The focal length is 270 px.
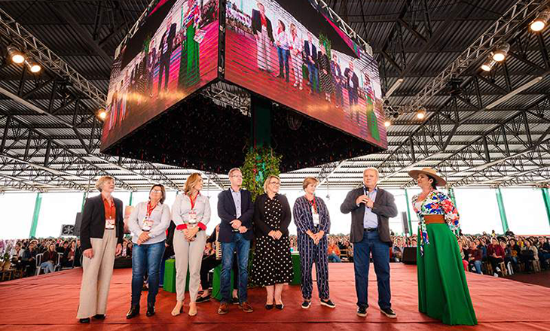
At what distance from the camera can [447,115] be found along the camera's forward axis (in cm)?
1045

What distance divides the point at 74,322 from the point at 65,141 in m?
15.0

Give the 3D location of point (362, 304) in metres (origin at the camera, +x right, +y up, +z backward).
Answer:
(0.90, -1.43, -2.79)

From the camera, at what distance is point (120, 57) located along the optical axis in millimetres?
5273

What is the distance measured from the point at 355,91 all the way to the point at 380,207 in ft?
8.75

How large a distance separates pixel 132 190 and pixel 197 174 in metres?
24.7

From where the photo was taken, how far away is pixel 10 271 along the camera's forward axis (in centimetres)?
803

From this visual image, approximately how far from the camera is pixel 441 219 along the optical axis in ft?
8.95

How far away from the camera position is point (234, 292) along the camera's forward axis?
11.4ft

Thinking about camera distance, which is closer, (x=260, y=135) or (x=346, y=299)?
(x=346, y=299)

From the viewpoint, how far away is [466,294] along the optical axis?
2.54 m

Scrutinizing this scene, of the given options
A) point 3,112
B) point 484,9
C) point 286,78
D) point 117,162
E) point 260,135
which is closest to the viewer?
point 286,78

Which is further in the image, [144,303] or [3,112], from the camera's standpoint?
[3,112]

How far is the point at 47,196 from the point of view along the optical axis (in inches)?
992

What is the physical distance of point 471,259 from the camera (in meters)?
8.19

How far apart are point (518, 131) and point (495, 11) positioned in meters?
9.74

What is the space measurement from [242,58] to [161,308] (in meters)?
3.02

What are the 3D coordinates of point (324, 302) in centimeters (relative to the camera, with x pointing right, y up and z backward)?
(57, -158, -311)

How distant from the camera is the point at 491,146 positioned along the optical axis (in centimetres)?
1623

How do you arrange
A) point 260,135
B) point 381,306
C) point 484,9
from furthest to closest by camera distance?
point 484,9 → point 260,135 → point 381,306

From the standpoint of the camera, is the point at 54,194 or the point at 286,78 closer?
the point at 286,78

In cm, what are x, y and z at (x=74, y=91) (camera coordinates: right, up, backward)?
(-690, 255, -931)

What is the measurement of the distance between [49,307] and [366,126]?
5324 millimetres
